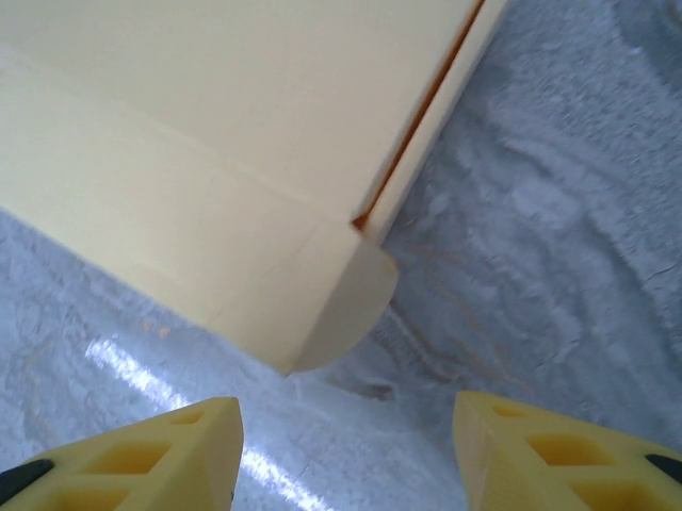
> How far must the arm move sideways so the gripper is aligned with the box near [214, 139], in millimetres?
Left: 34 mm
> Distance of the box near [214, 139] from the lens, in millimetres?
108 mm
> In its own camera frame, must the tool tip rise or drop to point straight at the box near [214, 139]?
Up
